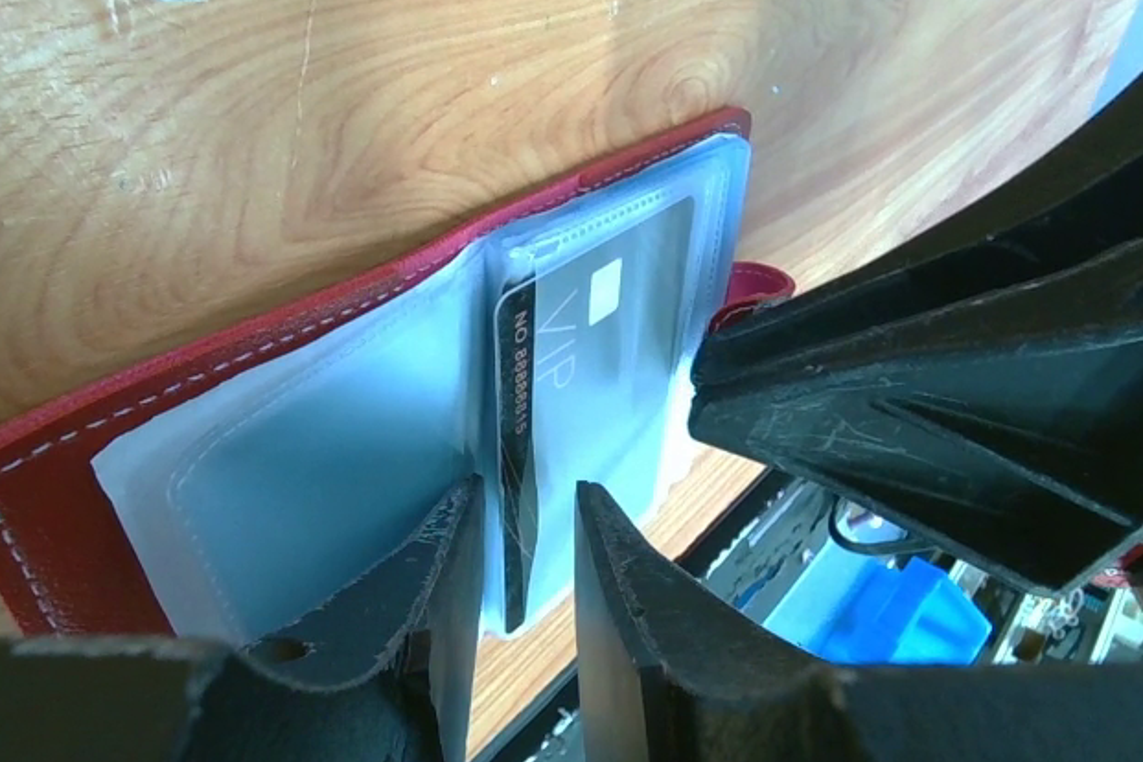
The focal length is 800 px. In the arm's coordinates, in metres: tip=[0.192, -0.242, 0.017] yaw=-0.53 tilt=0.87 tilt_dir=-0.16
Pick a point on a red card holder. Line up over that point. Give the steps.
Red card holder: at (30, 505)
Spot straight below the gripper: (515, 489)
Gap right in the picture ≈ -0.073 m
Gap up in the picture ≈ 0.041 m, ignoring height (the point only appears below the landing spot because of the viewpoint)
Picture right, in the arm's axes = (cos(yaw), sin(yaw)) = (cos(-0.53), sin(-0.53)) = (0.863, -0.506)
Picture up, in the arm's axes = (-sin(yaw), cos(yaw)) = (0.506, 0.863)
Move = gap right × picture right + gap up × picture up = -0.073 × (0.863, -0.506) + 0.041 × (0.506, 0.863) = (-0.042, 0.072) m
Target = tip + move = (0.192, -0.242) + (-0.042, 0.072) = (0.150, -0.170) m
Distance to move = √((-0.042)² + 0.072²) = 0.083 m
Lined up already (within 0.02 m)? 0.083 ≥ 0.02, so no
